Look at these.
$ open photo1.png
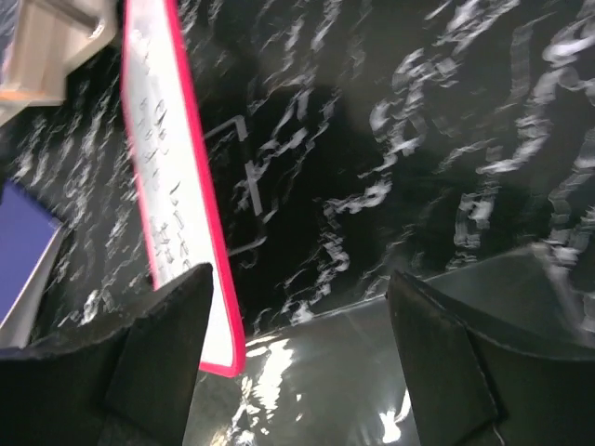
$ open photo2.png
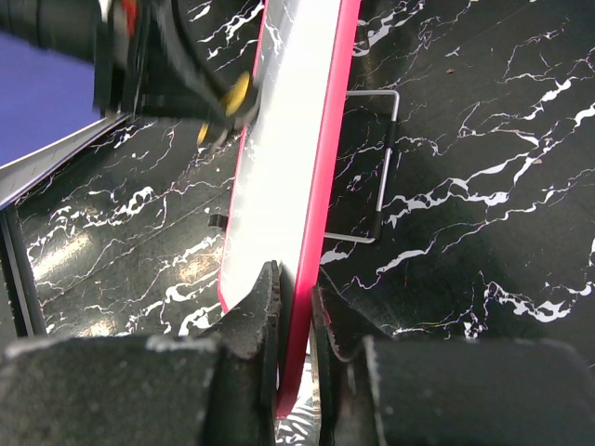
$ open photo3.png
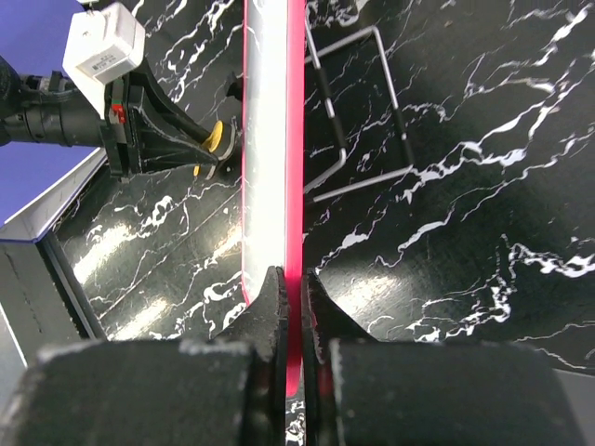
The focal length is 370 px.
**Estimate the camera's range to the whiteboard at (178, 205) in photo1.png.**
265 millimetres

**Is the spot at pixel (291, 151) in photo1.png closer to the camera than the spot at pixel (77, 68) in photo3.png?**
no

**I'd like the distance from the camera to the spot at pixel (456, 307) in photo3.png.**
335 millimetres

